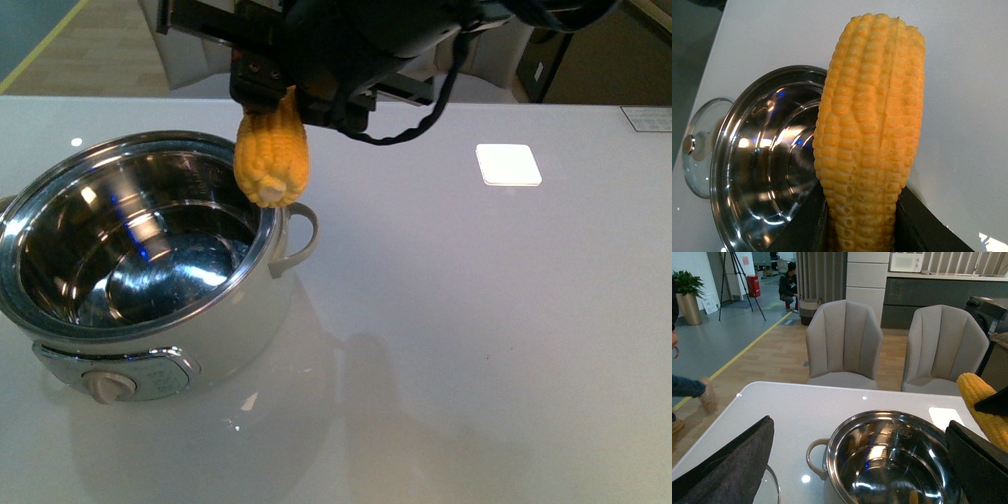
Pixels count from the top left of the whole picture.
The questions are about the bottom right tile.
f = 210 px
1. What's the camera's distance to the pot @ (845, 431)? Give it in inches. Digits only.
16.2
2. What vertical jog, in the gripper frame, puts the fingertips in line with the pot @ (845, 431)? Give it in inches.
8.7 down
